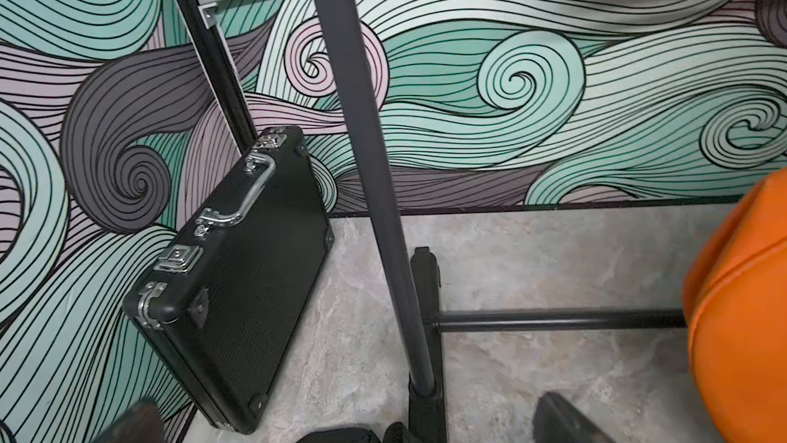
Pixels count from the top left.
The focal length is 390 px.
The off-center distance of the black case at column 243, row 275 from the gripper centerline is 10.8 centimeters left.
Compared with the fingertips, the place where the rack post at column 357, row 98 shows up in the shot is higher.
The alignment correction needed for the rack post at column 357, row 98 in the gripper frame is 0.6 centimeters right and 2.4 centimeters up.
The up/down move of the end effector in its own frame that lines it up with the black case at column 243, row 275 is 17.8 centimeters down.
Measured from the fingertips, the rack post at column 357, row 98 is 17.0 centimeters away.
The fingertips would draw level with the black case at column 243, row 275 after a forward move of 26.4 centimeters.
